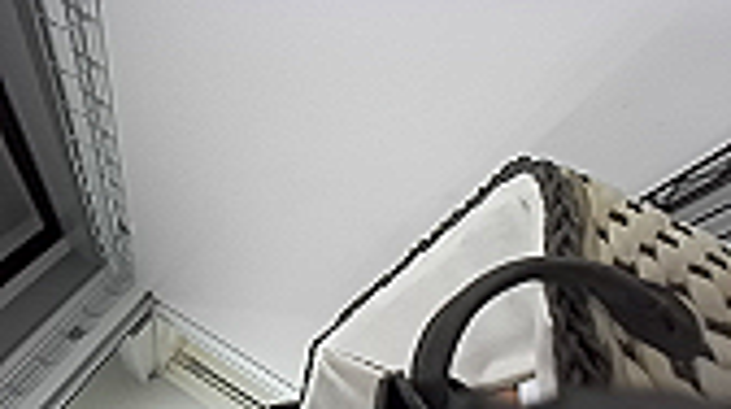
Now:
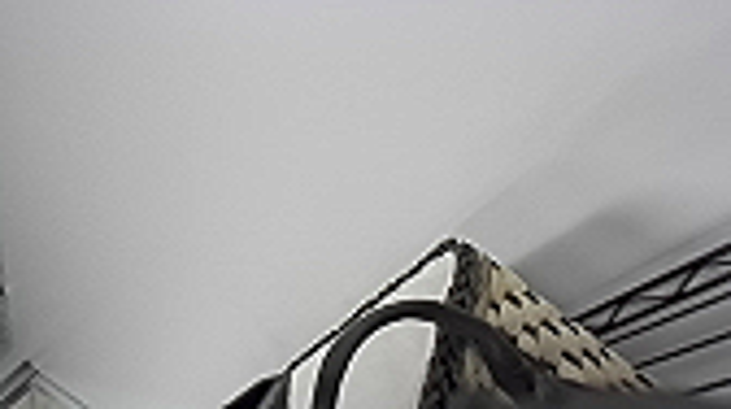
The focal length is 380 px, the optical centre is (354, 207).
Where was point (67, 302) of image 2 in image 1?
[182, 233]
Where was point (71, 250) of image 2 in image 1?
[185, 183]
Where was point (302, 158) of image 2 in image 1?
[403, 56]
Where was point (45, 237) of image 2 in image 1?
[161, 174]
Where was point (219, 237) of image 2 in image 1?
[322, 149]
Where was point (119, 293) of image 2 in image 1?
[229, 218]
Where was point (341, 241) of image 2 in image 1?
[441, 134]
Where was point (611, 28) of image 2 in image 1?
out of view
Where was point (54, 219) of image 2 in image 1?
[169, 156]
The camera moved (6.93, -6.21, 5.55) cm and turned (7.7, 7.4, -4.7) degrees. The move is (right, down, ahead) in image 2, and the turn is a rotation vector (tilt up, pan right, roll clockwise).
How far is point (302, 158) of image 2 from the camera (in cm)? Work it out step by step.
Same point in image 1: (403, 56)
Lens distortion: small
Without the rotation = (403, 56) rotated by (-7.7, -7.4, 4.7) degrees = (362, 116)
Shift in x = 362 - 302 = 60 px
Pixels from centre = 362 - 354 = 8 px
Depth = (focal length * move right - pixels from centre * move ahead) / shift = (380 * 6.93 - 8 * 5.55) / 60 = (2633.4 - 44.4) / 60 = 2589 / 60 = 43.1 cm
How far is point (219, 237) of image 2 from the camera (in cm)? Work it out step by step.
Same point in image 1: (322, 149)
Lens distortion: small
Without the rotation = (322, 149) rotated by (-7.7, -7.4, 4.7) degrees = (275, 195)
Shift in x = 275 - 219 = 56 px
Pixels from centre = 275 - 354 = -79 px
Depth = (focal length * move right - pixels from centre * move ahead) / shift = (380 * 6.93 - (-79) * 5.55) / 56 = (2633.4 - (-438.45)) / 56 = 3071.85 / 56 = 54.9 cm
